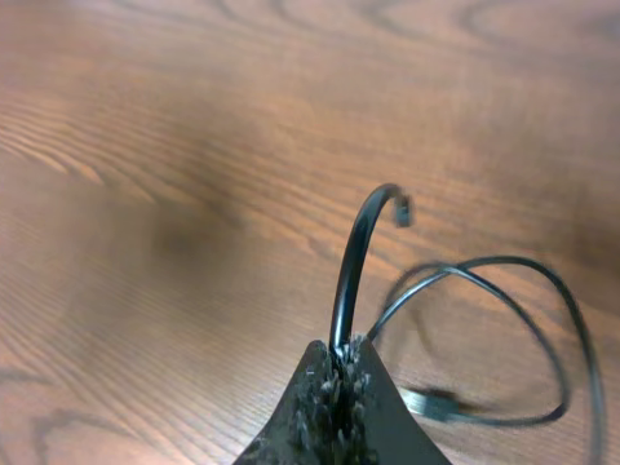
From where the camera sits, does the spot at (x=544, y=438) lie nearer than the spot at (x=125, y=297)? yep
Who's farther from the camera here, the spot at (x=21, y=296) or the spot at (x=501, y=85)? the spot at (x=21, y=296)
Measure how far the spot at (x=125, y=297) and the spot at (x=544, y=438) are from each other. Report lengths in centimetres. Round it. 34 centimetres
